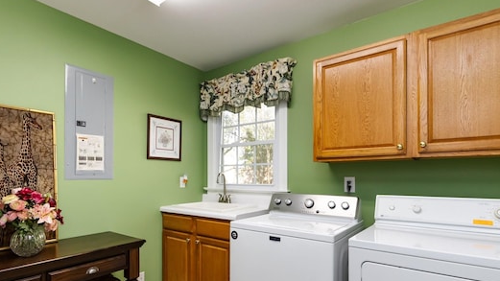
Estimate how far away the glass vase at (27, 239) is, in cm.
159.8
